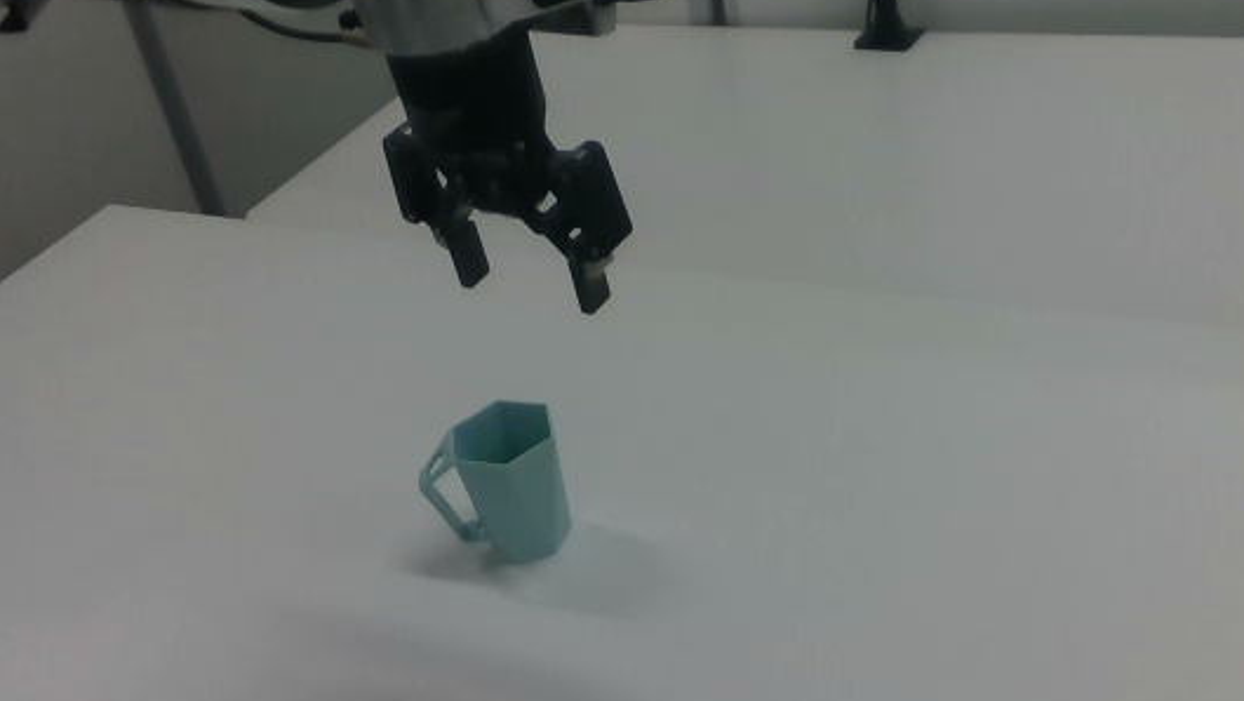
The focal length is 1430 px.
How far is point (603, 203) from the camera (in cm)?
76.0
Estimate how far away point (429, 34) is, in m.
0.700
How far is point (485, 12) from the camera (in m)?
0.703
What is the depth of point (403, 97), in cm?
74.7
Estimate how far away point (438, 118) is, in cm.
73.7
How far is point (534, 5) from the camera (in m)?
0.712
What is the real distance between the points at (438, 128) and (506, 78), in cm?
4.4
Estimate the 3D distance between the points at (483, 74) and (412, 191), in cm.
12.7
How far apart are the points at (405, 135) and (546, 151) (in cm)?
10.1
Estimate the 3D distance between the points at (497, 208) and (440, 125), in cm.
7.1
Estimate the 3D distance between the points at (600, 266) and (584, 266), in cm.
1.0
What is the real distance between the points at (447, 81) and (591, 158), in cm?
8.4
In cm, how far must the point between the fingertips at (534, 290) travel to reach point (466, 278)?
4.5
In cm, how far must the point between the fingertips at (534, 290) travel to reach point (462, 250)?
5.0
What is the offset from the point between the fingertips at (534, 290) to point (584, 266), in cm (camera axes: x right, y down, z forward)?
3.2, -1.1, -4.9
